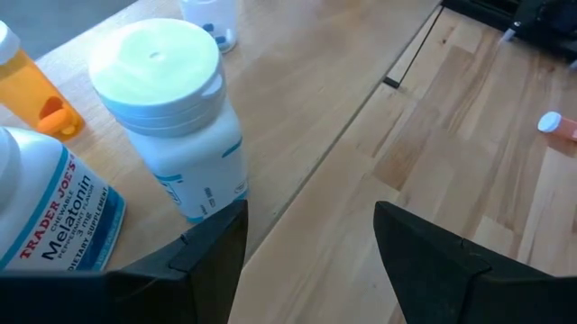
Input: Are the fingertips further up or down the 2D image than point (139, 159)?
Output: Down
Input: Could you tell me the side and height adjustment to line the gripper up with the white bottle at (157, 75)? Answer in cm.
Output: Left 5.0 cm; up 5.1 cm
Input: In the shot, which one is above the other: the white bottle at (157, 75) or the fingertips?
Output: The white bottle at (157, 75)
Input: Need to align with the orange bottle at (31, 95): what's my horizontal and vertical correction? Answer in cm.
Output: Left 13.7 cm; up 3.9 cm
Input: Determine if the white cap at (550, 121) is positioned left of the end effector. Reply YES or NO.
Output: NO
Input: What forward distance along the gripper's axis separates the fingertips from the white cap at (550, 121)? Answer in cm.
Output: ~27.7 cm
